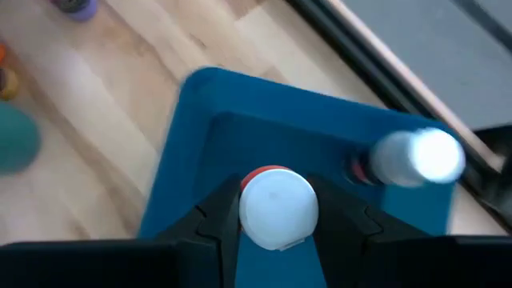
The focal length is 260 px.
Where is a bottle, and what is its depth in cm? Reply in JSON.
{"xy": [413, 158], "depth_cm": 13.0}
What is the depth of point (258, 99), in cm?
20.0
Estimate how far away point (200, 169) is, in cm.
22.9
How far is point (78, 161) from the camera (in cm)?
22.8
